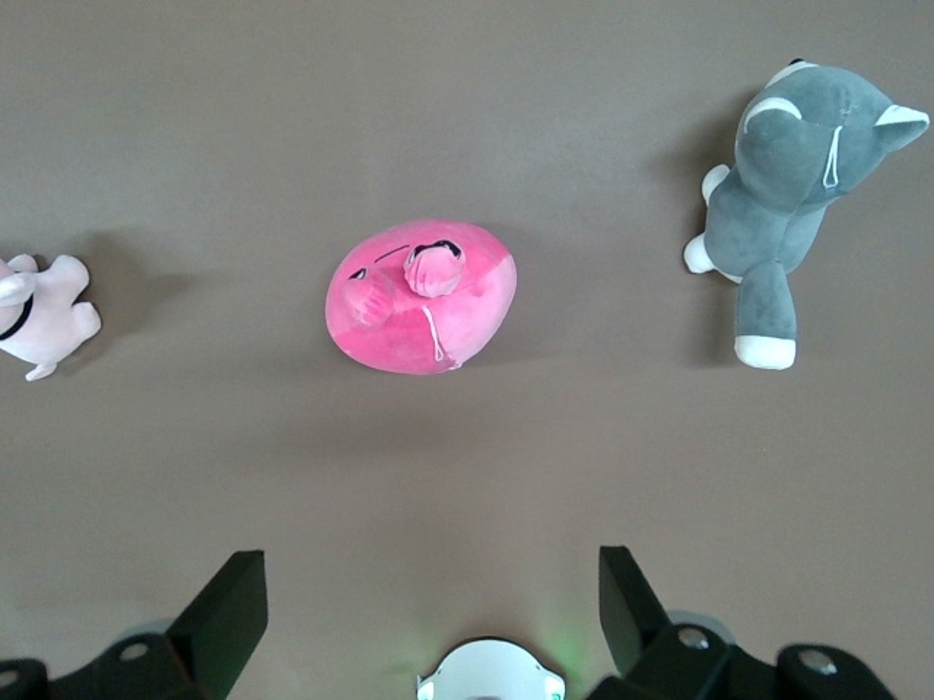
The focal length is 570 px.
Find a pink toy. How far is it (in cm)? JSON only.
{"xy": [419, 295], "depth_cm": 47.7}
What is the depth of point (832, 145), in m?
0.443
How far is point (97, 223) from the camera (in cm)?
63.1
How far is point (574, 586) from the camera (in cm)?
70.3
